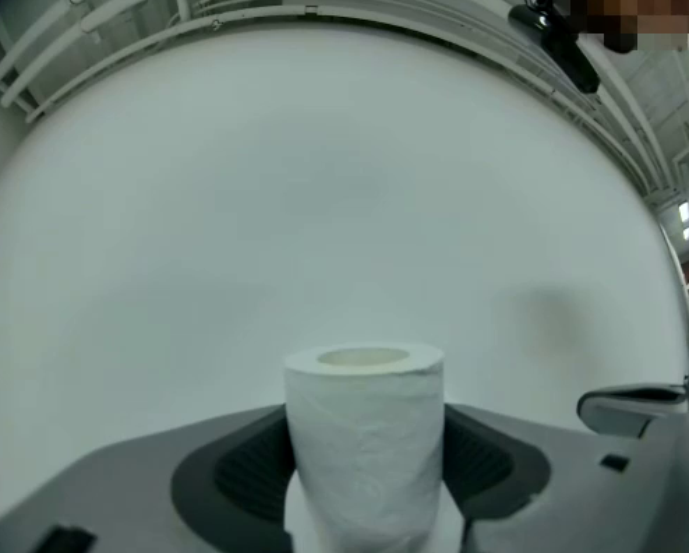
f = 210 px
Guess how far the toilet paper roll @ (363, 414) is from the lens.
The depth is 54 millimeters.
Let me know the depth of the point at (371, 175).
Maybe 273 millimeters.
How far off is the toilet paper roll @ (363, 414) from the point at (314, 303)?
That's roughly 153 millimeters.
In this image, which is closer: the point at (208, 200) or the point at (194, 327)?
The closer one is the point at (194, 327).
